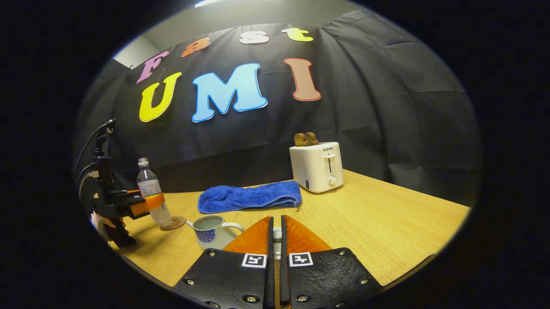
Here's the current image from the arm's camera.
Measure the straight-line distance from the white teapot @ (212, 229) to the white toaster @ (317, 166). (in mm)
323
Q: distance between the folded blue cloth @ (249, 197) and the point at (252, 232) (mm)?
311
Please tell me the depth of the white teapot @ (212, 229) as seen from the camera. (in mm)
161
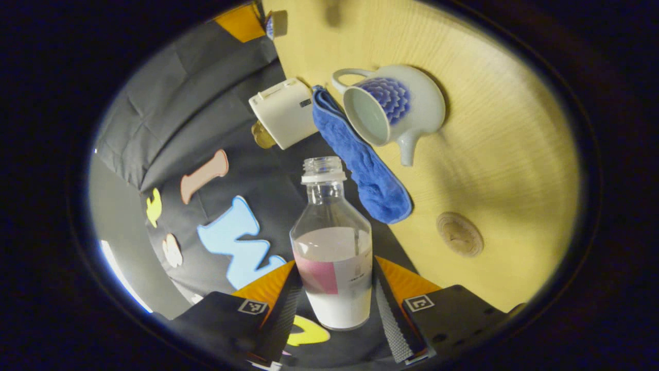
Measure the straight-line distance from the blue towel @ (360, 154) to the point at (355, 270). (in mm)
261
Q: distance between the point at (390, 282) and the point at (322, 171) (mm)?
90
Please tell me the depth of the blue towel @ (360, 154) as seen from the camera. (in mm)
312
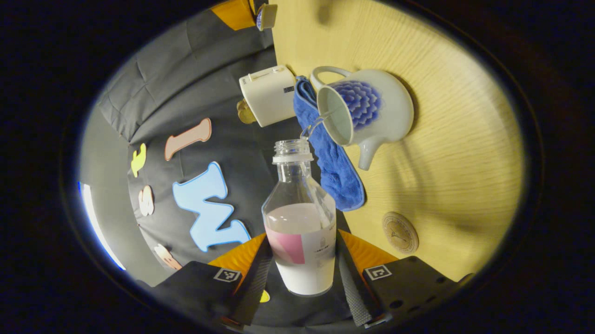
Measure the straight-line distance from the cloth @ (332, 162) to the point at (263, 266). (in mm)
299
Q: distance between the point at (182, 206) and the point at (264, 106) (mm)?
556
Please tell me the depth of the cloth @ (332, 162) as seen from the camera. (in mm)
346
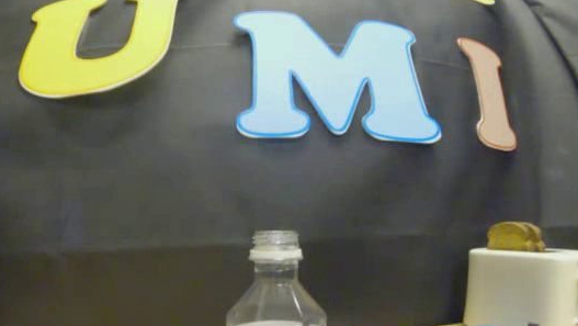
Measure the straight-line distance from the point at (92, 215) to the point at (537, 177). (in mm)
876
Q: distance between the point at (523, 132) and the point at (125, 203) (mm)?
814
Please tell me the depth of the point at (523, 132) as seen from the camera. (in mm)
662
